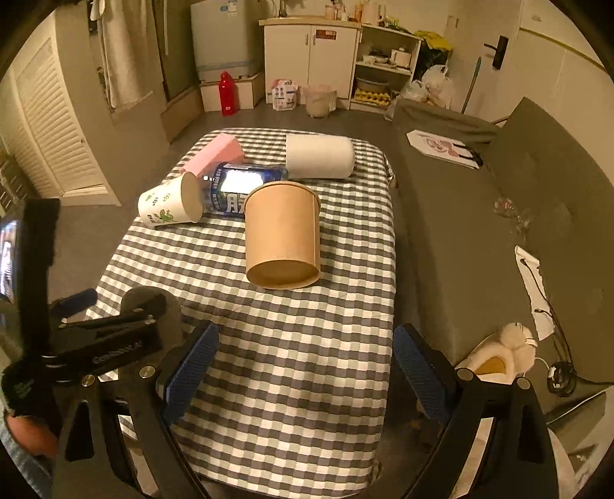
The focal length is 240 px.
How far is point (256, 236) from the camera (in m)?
0.219
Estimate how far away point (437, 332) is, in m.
0.498
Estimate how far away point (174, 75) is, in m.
1.143
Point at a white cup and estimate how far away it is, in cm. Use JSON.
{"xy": [173, 201], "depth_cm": 25.8}
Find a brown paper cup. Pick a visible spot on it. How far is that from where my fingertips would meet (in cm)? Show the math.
Where the fingertips would meet: pixel (309, 323), depth ~ 12.9 cm
Brown paper cup: pixel (282, 212), depth ~ 22.2 cm
Forward = object depth - fingertip depth = 22.2 - 12.9 = 9.3 cm
Right of the fingertips ~ -2.5 cm
Down from the fingertips ~ -8.0 cm
Distance = sqrt(forward**2 + right**2 + down**2) = sqrt(9.3**2 + (-2.5)**2 + (-8.0)**2) = 12.5 cm
